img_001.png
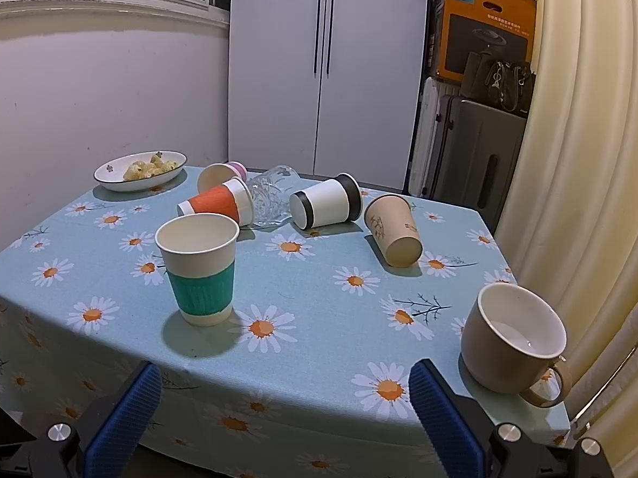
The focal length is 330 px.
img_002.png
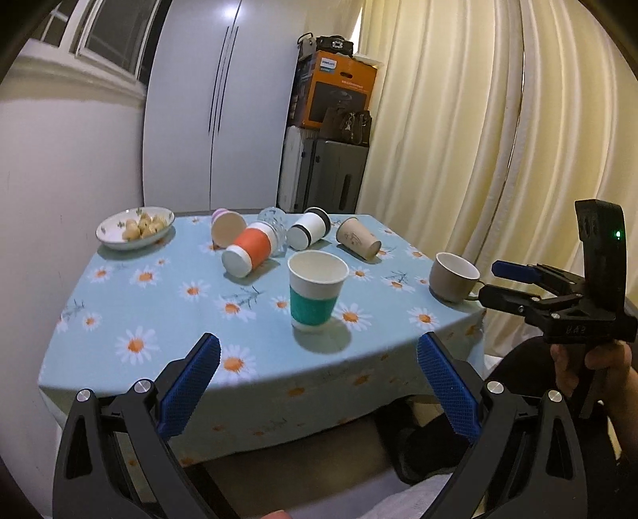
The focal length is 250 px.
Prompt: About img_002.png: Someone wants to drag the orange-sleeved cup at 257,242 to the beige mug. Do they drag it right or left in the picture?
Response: Right

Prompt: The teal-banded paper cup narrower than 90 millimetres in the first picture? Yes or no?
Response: Yes

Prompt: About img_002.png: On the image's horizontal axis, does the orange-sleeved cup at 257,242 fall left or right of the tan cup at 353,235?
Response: Left

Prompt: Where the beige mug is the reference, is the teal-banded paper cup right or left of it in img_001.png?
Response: Left

